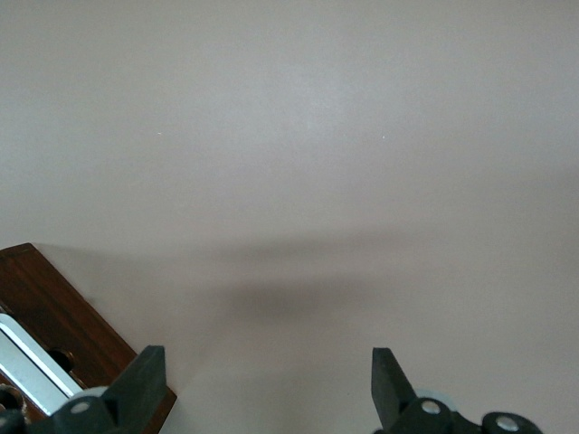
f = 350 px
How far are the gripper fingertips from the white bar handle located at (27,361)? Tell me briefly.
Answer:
41.2 cm in a straight line.
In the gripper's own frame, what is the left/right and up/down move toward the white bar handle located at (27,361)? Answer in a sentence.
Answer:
Move the gripper 30.2 cm left and 15.4 cm down.
